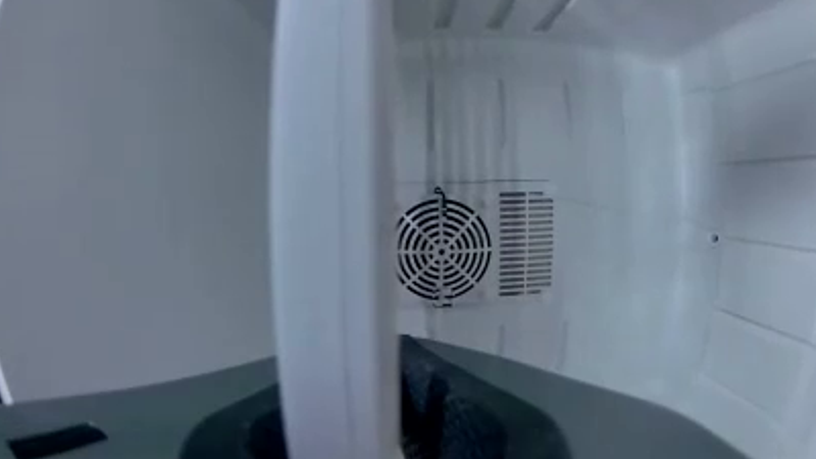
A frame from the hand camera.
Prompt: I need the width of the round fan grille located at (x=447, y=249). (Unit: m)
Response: Something like 0.080 m.

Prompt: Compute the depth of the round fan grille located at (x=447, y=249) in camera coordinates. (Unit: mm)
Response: The camera is 242 mm from the round fan grille located at (x=447, y=249).

